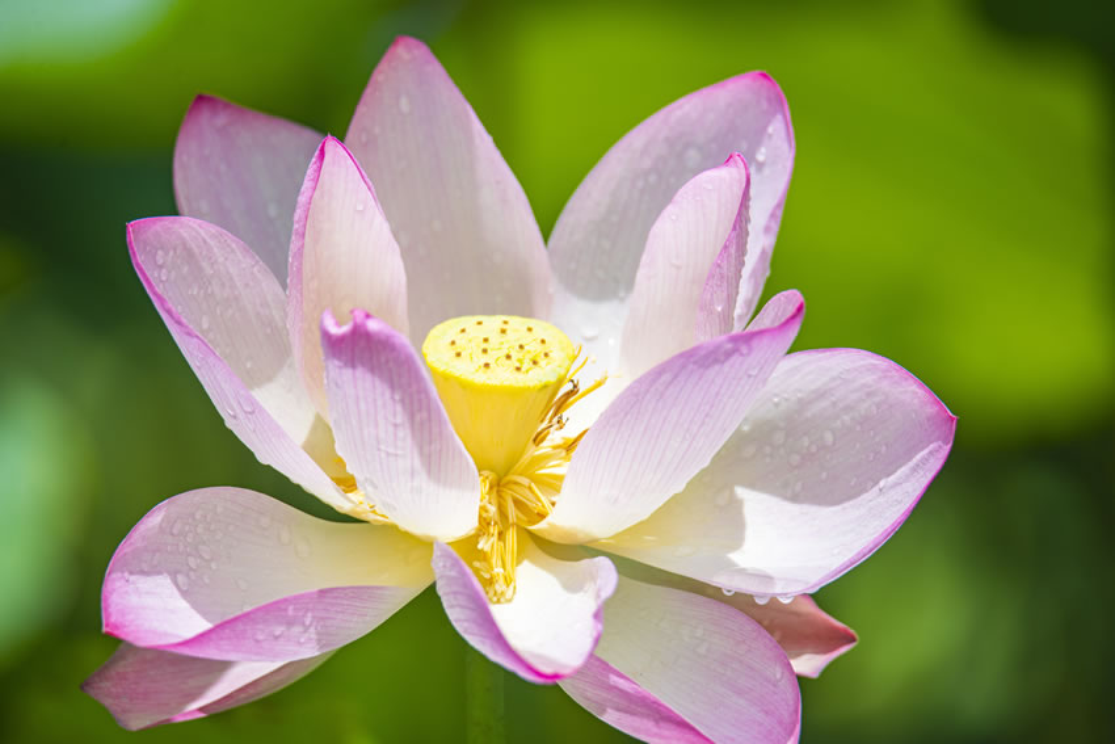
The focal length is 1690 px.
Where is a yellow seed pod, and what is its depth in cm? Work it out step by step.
Location: (497, 381)
Opposite edges: (493, 471), (500, 315)
Apparent span = √((500 - 493)² + (471 - 315)²) = 156 px
Physical span ≈ 3.3 cm
Distance from the camera = focal length · physical span / apparent span = 1690 · 3.3 / 156 = 35.8 cm
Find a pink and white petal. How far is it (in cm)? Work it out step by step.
Location: (804, 478)
Opposite edges: (668, 570), (930, 391)
Apparent span = √((930 - 668)² + (570 - 391)²) = 317 px
Physical span ≈ 6.4 cm
Distance from the camera = focal length · physical span / apparent span = 1690 · 6.4 / 317 = 34.1 cm
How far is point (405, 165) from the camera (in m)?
0.38
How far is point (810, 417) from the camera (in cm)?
34.8
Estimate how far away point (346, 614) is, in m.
0.30
